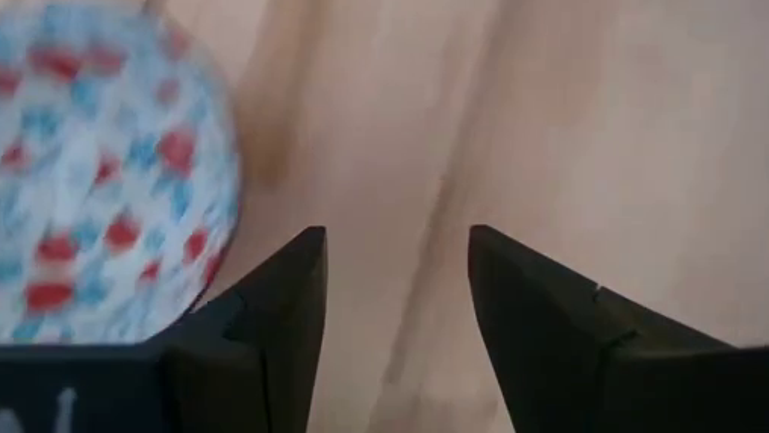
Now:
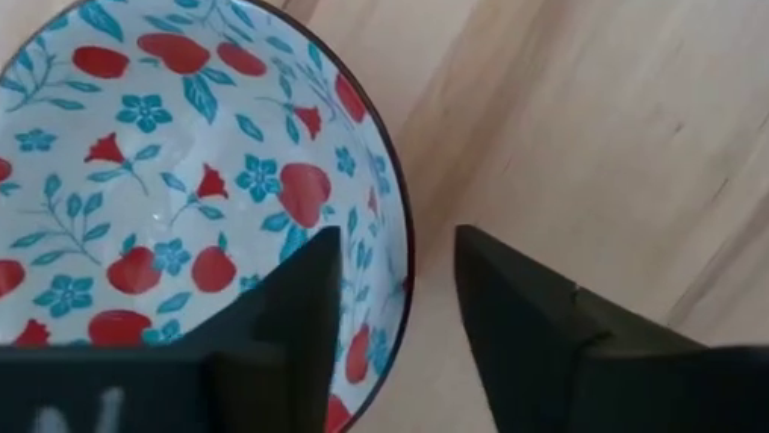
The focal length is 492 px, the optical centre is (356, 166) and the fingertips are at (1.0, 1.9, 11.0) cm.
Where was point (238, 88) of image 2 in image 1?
[118, 85]
